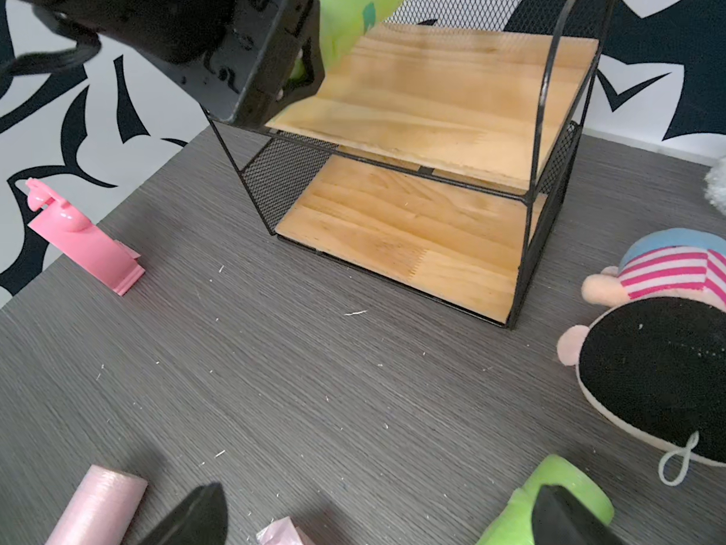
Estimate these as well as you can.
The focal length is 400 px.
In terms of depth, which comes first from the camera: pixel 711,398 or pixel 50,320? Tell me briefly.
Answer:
Closer: pixel 711,398
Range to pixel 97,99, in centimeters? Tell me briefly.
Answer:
Depth: 61 centimeters.
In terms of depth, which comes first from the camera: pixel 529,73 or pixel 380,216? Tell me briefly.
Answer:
Pixel 529,73 is the nearer one.
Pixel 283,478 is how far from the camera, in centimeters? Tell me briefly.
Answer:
34 centimeters or so.
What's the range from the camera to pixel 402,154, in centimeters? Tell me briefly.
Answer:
27 centimeters from the camera.
